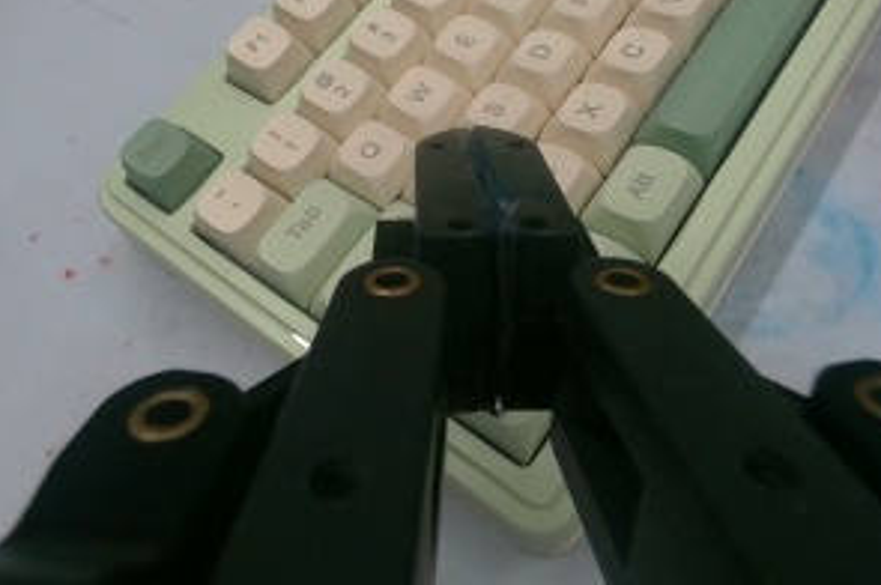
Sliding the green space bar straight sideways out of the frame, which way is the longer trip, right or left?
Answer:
Left
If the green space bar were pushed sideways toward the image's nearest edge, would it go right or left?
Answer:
Right
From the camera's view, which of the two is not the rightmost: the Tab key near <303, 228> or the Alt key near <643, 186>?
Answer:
The Tab key
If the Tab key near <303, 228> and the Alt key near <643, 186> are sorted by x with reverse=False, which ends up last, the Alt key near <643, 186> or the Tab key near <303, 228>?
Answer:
The Alt key
